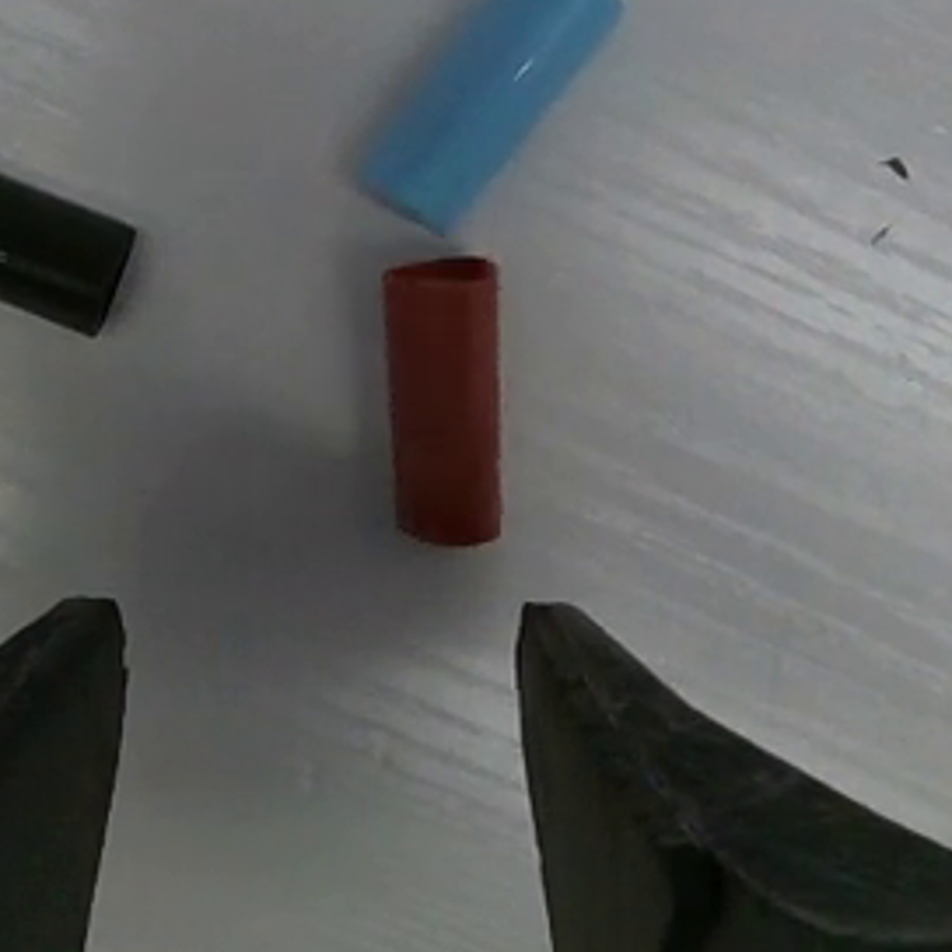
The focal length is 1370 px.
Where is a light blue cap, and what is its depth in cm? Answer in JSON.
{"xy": [537, 29], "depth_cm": 13.9}
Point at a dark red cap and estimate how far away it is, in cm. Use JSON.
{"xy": [442, 302], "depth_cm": 14.6}
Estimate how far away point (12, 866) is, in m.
0.112
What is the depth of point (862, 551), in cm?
16.4
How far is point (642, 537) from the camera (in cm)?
16.2
